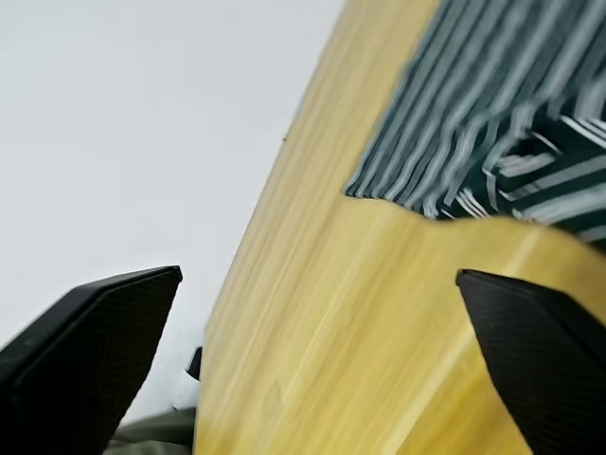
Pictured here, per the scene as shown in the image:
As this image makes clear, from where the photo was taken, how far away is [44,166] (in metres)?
0.655

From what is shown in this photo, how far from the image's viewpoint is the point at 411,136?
0.973 feet

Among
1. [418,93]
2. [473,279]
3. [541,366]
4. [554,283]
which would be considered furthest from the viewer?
[418,93]

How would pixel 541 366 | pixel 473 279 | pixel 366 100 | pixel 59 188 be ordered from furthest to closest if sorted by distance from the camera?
pixel 59 188
pixel 366 100
pixel 473 279
pixel 541 366

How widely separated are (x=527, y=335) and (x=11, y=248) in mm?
995

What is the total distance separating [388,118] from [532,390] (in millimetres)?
343

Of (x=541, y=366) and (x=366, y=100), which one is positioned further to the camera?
(x=366, y=100)

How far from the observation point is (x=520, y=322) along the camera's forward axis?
0.216 feet

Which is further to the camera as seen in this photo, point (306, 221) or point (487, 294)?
point (306, 221)

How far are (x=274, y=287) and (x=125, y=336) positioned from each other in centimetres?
41.9

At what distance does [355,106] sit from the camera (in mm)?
440

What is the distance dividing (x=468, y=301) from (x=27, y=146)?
2.947 feet

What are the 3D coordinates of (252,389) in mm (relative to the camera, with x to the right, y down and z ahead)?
(-82, 208, 421)

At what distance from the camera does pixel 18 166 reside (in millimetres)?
638

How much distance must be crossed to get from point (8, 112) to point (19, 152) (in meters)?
0.083

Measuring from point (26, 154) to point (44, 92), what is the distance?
5.67 inches

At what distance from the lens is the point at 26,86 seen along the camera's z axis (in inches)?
23.29

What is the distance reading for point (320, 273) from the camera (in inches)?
14.24

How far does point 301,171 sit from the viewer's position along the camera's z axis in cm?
55.6

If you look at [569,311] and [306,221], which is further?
[306,221]

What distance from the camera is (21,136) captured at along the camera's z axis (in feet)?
2.038

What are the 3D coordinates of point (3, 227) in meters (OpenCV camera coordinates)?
(-0.723, -0.046, 0.670)

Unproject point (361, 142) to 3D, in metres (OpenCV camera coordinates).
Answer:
(0.072, -0.141, 0.387)
